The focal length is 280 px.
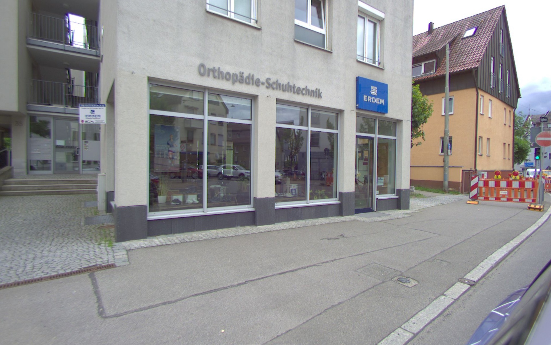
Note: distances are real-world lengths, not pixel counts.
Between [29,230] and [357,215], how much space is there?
767cm

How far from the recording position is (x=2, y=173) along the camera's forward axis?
9889 millimetres

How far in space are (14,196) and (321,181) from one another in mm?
12567

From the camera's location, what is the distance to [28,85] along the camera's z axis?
1238 centimetres

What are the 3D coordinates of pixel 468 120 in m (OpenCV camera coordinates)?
(13.28, -3.13, 19.24)

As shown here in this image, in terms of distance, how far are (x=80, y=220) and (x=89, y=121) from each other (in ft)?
8.60

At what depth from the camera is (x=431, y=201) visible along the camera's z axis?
12465mm

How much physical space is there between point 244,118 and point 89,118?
14.3 ft

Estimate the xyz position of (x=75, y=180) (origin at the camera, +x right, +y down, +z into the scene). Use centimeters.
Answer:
(-767, 41, 1114)

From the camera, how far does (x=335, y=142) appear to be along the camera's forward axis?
8.46 metres

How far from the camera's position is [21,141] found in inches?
478

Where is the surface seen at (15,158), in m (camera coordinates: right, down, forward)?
(-10.81, -0.42, 12.03)

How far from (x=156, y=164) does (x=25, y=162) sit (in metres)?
9.81

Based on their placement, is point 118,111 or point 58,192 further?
point 58,192

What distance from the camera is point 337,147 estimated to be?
326 inches

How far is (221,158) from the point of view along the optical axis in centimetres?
1242

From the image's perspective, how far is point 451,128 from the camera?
2004cm

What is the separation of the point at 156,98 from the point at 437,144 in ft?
66.4

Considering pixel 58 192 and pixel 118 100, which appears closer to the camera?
pixel 118 100

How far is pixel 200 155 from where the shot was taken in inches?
488

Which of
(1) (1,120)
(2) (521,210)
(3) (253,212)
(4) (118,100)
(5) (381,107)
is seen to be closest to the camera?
(4) (118,100)

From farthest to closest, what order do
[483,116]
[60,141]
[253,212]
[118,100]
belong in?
[483,116], [60,141], [253,212], [118,100]

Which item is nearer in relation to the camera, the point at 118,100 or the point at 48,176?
the point at 118,100
